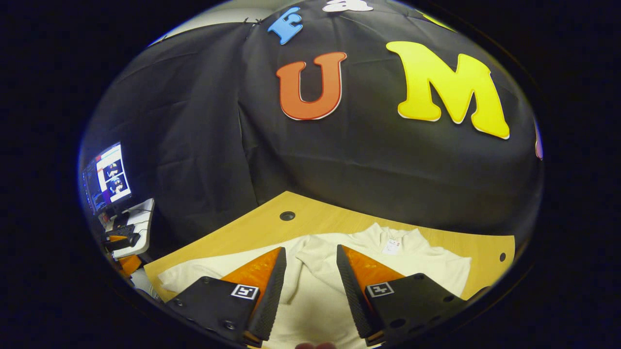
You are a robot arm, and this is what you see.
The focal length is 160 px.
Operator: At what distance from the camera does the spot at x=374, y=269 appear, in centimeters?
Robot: 9.3 centimetres
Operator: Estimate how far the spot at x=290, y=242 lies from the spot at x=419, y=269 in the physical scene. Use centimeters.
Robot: 35.6 centimetres
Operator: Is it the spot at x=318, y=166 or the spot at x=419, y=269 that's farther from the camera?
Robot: The spot at x=318, y=166
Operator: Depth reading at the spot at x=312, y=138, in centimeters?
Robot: 53.7 centimetres
